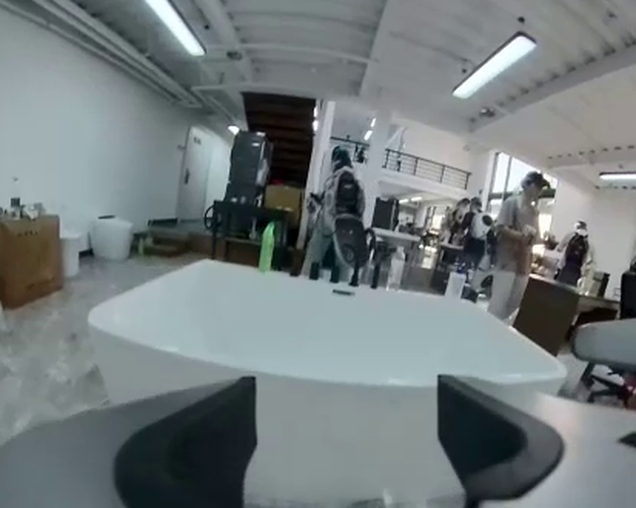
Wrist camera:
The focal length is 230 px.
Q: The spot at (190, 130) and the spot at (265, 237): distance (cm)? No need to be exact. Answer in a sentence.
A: The spot at (190, 130) and the spot at (265, 237) are 461cm apart.
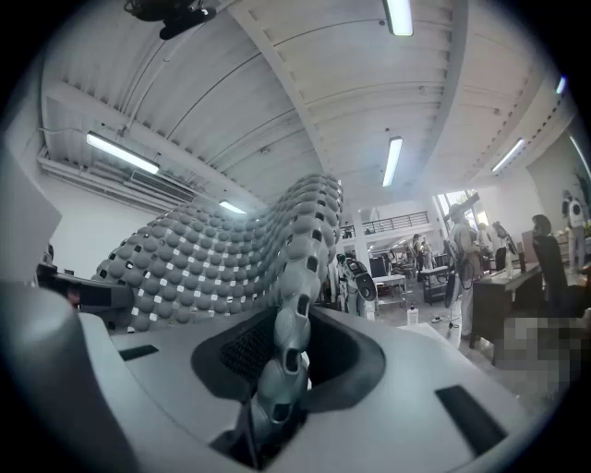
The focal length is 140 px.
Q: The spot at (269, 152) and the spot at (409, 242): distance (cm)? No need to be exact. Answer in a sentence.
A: The spot at (269, 152) and the spot at (409, 242) are 358cm apart.
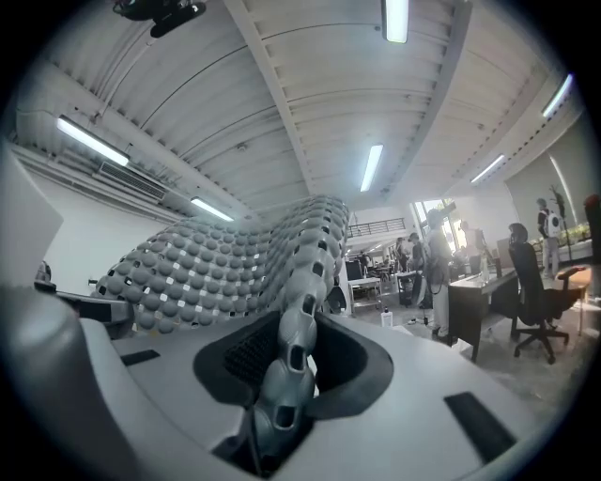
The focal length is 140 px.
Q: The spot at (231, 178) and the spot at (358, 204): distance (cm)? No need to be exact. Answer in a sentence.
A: The spot at (231, 178) and the spot at (358, 204) are 280cm apart.
